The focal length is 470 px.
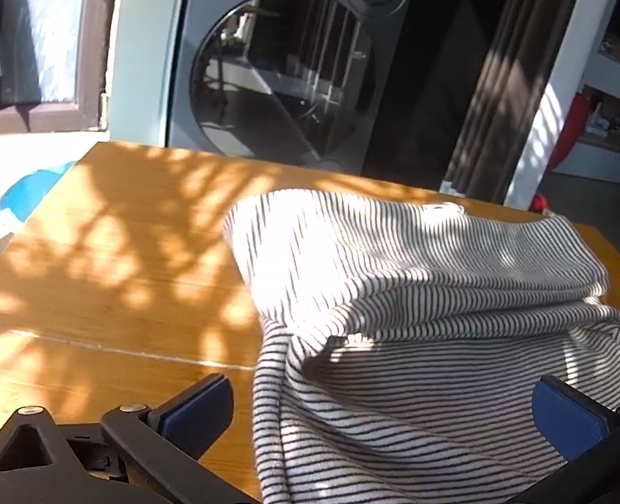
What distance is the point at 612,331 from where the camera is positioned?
0.279 metres

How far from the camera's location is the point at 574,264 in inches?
12.62

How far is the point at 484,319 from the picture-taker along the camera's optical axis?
0.873 ft

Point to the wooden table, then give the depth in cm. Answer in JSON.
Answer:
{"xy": [115, 278], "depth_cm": 27.4}

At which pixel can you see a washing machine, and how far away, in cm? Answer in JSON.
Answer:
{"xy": [292, 64], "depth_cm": 116.3}

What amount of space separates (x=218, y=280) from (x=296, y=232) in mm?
62

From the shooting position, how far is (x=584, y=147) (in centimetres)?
230.4

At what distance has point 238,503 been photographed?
0.209ft

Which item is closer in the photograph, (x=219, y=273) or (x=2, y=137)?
(x=219, y=273)

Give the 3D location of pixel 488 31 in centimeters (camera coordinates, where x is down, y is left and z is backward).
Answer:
(-69.0, -52.8, -126.8)

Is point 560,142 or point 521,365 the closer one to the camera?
point 521,365

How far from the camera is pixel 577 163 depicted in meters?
2.352

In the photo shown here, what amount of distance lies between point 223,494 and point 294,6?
118.8 centimetres

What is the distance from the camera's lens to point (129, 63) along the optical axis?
1065 millimetres

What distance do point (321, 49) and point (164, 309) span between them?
3.493ft

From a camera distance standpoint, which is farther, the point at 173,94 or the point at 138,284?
the point at 173,94

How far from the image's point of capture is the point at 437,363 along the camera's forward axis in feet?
0.815

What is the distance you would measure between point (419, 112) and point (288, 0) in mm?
550

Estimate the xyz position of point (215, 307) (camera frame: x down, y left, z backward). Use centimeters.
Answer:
(3.2, 5.6, -27.1)
